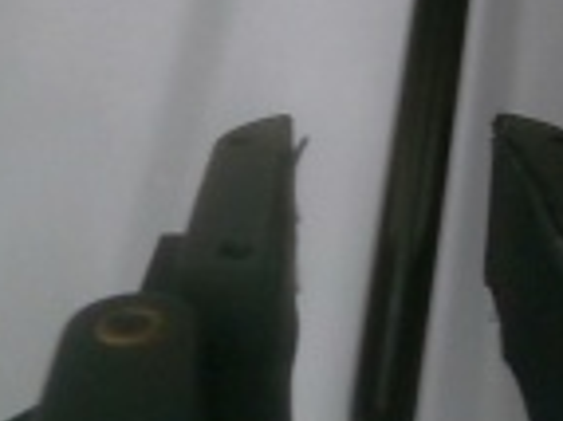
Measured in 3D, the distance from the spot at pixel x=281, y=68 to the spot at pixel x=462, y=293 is 5.8 cm.
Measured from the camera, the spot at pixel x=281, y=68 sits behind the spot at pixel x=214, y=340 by 10.0 cm.
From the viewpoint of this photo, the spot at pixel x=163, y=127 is 17.5 cm away.
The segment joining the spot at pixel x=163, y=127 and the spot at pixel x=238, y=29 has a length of 2.6 cm.
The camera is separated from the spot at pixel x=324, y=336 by 16.8 cm.
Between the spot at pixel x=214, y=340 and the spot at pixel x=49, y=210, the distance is 10.5 cm.
